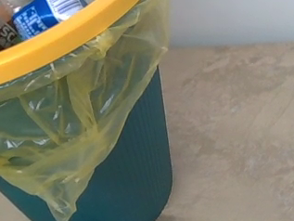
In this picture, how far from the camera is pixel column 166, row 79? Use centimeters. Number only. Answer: 62.5
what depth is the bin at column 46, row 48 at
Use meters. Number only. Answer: 0.200
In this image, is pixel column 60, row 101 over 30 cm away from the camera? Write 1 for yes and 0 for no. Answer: 0
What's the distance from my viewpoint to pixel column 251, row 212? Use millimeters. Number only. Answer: 428
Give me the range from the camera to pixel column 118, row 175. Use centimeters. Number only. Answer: 34.1
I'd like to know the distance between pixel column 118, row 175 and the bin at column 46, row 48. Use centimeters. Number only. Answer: 17.4
